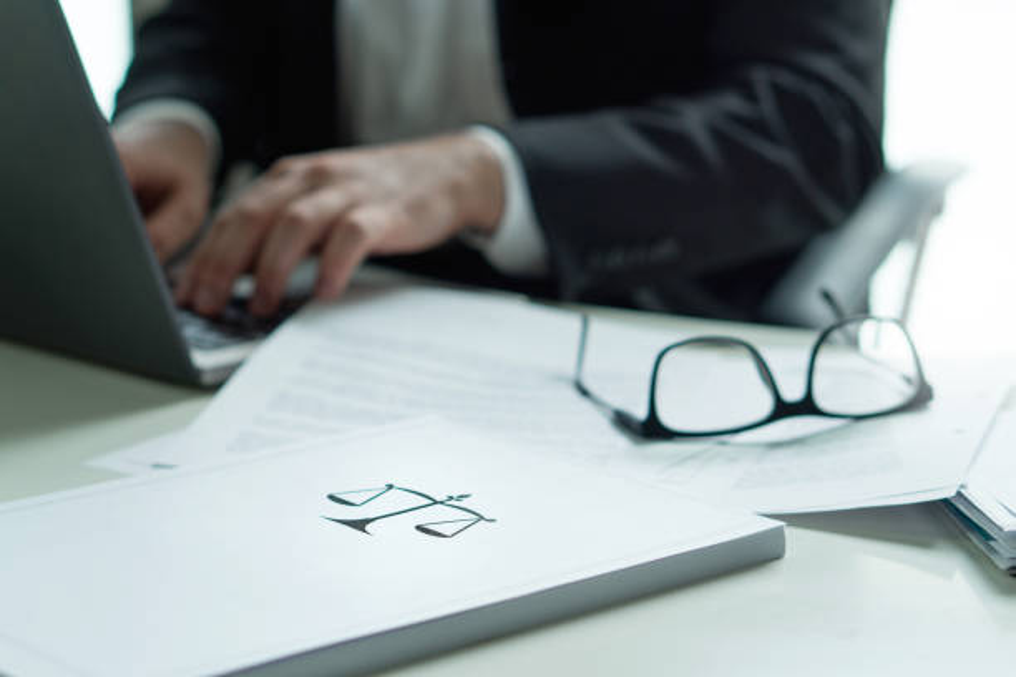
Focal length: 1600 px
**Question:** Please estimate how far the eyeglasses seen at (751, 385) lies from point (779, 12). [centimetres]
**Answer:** Just about 41.3 cm.

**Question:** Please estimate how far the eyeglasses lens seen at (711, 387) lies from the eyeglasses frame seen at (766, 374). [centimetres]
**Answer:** Just about 5.9 cm.

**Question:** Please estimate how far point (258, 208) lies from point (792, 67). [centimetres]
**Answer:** Just about 38.2 cm.

